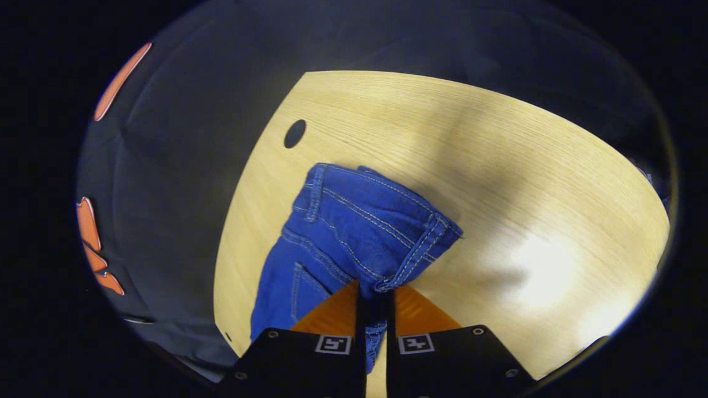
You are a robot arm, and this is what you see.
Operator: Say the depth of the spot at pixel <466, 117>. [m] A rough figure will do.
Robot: It's 0.16 m away.
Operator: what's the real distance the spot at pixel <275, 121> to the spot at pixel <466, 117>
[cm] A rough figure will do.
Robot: Approximately 37 cm.
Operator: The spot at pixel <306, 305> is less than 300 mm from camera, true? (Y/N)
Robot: Y
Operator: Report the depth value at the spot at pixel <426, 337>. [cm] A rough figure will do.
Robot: Maybe 6 cm.
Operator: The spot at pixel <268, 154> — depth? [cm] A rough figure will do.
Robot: It's roughly 36 cm from the lens.
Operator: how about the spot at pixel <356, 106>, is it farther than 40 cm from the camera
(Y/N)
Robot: N
